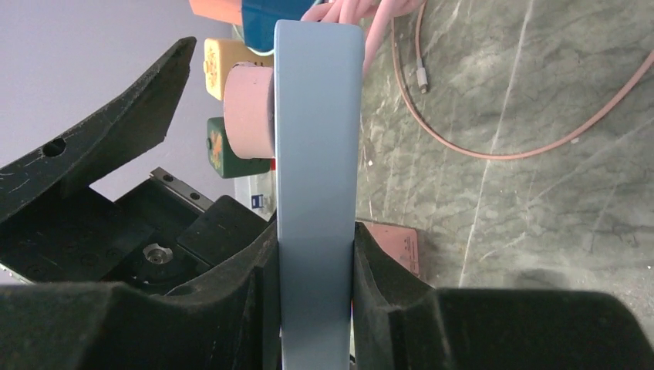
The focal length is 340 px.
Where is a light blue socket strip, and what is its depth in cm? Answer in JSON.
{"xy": [318, 48], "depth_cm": 10.0}
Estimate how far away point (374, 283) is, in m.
0.077
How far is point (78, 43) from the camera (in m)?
0.687
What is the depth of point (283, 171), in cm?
10.9
